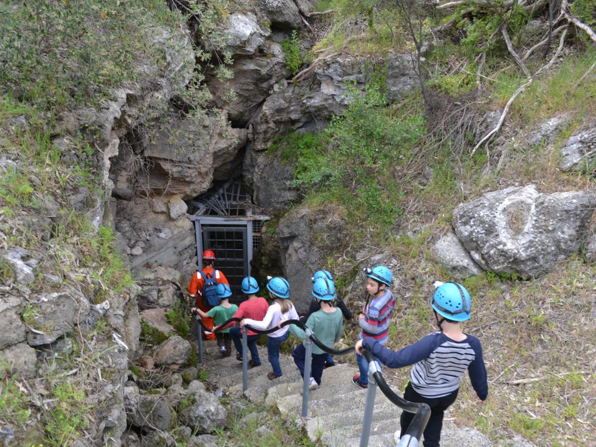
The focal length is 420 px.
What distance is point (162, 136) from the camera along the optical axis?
24.6 ft

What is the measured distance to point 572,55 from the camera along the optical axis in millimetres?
6750

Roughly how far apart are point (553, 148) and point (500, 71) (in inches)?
83.6

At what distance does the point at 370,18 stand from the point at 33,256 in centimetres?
748

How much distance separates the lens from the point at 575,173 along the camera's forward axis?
5425 mm

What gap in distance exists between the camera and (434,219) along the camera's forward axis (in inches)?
248

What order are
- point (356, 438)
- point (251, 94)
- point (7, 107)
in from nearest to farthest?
point (356, 438) → point (7, 107) → point (251, 94)

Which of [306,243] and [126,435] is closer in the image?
[126,435]

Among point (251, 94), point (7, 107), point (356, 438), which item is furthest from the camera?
point (251, 94)

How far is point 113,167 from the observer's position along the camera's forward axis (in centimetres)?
681

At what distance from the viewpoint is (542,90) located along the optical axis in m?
6.33

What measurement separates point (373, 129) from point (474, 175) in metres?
1.64

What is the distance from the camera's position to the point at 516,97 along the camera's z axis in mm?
6449

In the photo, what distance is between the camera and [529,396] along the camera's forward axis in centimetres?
414

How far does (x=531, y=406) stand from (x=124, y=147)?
6418 millimetres

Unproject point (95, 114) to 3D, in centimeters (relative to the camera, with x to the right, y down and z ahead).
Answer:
(-236, -126, 485)

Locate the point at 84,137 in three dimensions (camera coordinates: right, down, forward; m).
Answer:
(-2.44, -0.98, 4.76)

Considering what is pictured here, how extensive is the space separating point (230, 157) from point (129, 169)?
8.24 feet

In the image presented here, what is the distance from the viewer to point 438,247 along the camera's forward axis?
5.90m

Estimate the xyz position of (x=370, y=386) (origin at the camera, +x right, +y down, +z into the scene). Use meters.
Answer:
(0.48, 1.09, 2.82)

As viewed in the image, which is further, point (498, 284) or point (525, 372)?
point (498, 284)

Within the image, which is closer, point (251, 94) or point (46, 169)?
point (46, 169)

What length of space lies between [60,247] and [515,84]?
22.1 feet
